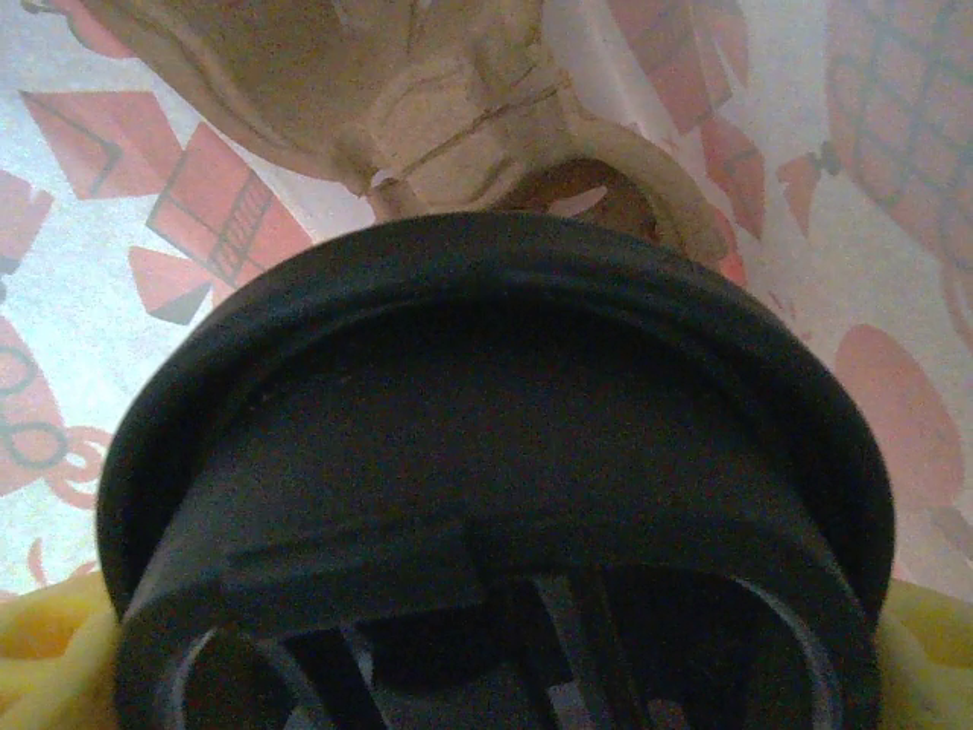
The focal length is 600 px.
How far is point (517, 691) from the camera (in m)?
0.075
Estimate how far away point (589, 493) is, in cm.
4.9
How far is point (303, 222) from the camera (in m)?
0.194
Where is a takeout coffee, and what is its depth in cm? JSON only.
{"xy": [487, 487], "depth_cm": 4.9}
